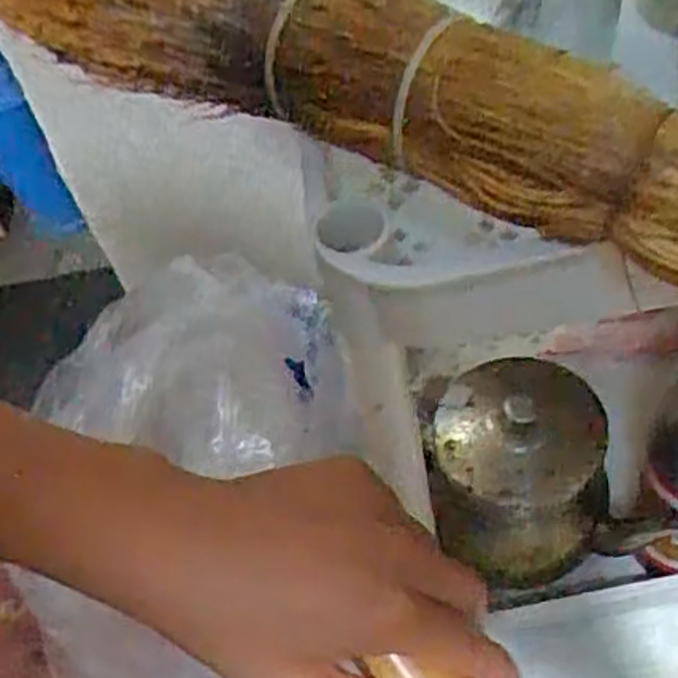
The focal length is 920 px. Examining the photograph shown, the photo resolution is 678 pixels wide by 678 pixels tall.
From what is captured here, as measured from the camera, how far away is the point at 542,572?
0.472 meters

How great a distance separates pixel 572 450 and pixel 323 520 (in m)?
0.156

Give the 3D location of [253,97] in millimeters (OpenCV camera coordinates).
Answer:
(-23, -65, 267)

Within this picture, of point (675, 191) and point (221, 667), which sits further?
point (221, 667)

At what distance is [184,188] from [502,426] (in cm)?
22.4

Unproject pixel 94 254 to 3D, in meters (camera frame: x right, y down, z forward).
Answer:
(-0.130, -0.044, 0.527)

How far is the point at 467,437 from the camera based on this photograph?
1.416 ft

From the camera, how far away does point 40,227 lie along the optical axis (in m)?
0.522

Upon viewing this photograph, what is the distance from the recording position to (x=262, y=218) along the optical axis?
52.3cm

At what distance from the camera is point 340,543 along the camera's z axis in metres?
0.294

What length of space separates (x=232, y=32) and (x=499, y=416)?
22.9cm

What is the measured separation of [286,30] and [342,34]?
17mm

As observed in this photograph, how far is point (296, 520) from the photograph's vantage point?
0.299 metres

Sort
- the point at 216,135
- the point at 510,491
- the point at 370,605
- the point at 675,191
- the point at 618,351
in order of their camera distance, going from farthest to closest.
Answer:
the point at 618,351, the point at 216,135, the point at 510,491, the point at 370,605, the point at 675,191

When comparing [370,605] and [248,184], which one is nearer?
[370,605]

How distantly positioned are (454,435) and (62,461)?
0.191 m

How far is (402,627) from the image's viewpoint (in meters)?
0.282

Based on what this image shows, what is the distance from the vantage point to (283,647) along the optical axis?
0.284 metres

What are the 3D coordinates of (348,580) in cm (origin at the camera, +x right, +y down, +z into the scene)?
(0.3, 7.6, 28.5)

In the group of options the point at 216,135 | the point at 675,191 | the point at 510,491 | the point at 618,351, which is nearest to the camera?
the point at 675,191

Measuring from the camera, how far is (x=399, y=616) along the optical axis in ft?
0.924

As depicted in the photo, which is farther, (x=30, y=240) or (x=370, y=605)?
(x=30, y=240)

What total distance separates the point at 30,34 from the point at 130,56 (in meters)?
0.049
